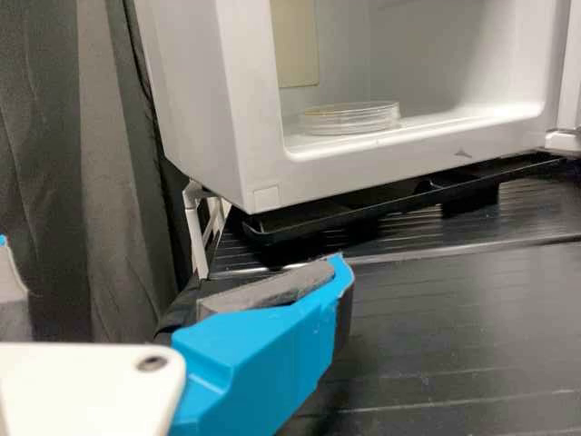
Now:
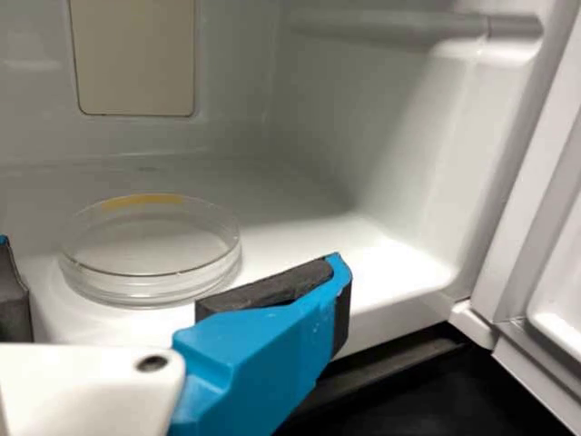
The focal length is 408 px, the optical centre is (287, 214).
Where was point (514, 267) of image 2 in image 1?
[579, 84]
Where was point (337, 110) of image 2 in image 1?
[427, 45]
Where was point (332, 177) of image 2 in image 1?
[433, 93]
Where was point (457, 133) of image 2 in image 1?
[521, 16]
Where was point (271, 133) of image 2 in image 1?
[374, 87]
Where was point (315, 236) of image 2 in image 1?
[436, 116]
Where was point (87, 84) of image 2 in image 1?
hidden
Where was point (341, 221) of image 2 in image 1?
[449, 111]
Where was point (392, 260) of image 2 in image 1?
[495, 113]
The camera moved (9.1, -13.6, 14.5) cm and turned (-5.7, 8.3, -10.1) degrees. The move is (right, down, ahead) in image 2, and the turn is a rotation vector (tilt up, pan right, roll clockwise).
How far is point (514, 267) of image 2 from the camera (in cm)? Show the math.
Match in image 1: (579, 84)
Lens distortion: small
Without the rotation = (579, 84) rotated by (5.7, -8.3, 10.1) degrees = (524, 98)
Shift in y = 98 - 267 = -169 px
Pixels from centre = 98 - 214 = -116 px
Depth = (focal length * move down - pixels from centre * move ahead) / shift = (408 * (-13.6) - (-116) * 14.5) / (-169) = (-5548.8 - (-1682)) / (-169) = -3866.8 / (-169) = 22.9 cm
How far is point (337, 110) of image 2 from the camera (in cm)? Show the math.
Match in image 1: (427, 45)
Lens distortion: small
Without the rotation = (427, 45) rotated by (5.7, -8.3, 10.1) degrees = (399, 27)
Shift in y = 27 - 110 = -83 px
Pixels from centre = 27 - 214 = -187 px
Depth = (focal length * move down - pixels from centre * move ahead) / shift = (408 * (-13.6) - (-187) * 14.5) / (-83) = (-5548.8 - (-2711.5)) / (-83) = -2837.3 / (-83) = 34.2 cm
